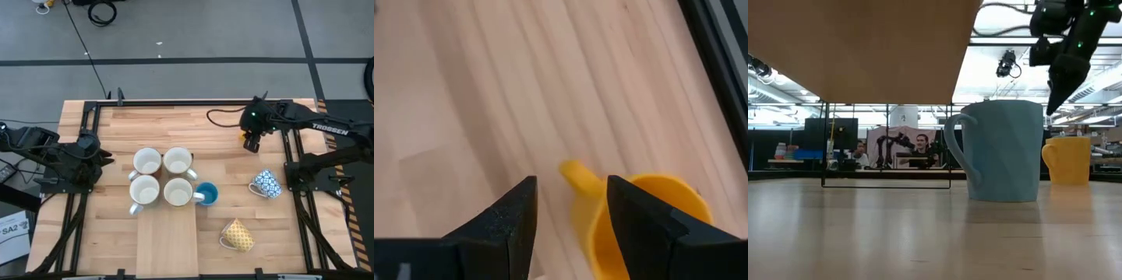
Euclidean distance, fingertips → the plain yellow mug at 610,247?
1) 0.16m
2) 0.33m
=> 1) 0.16m
